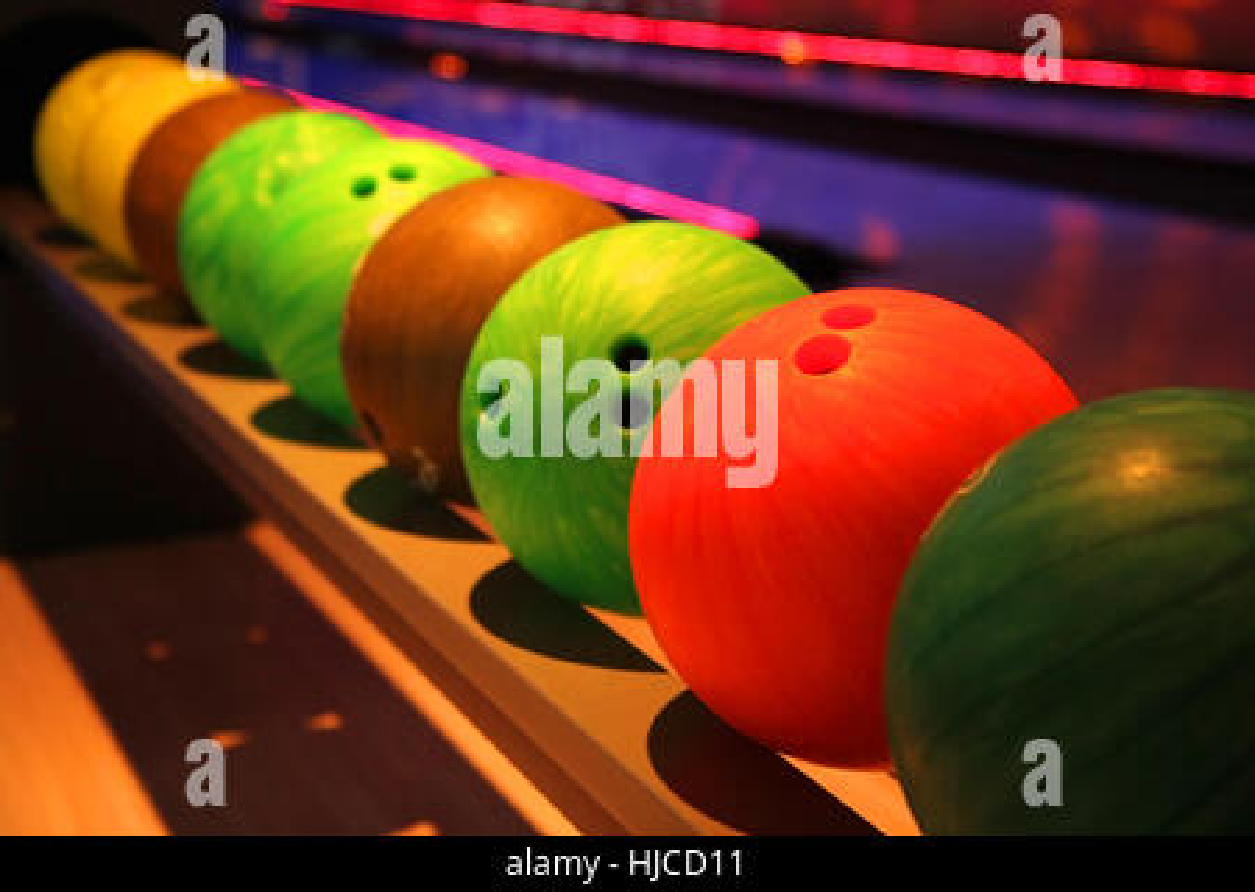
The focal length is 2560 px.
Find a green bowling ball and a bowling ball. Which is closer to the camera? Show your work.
Green bowling ball: pixel (550, 413), depth ~ 149.6 cm
Bowling ball: pixel (821, 505), depth ~ 128.7 cm
Depths: 128.7 < 149.6
Closer: bowling ball
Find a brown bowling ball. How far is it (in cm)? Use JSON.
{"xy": [444, 310], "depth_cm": 167.3}
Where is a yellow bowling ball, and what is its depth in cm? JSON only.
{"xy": [126, 146], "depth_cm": 237.6}
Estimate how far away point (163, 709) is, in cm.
245.8
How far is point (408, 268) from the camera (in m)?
1.693
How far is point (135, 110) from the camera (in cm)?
241.8
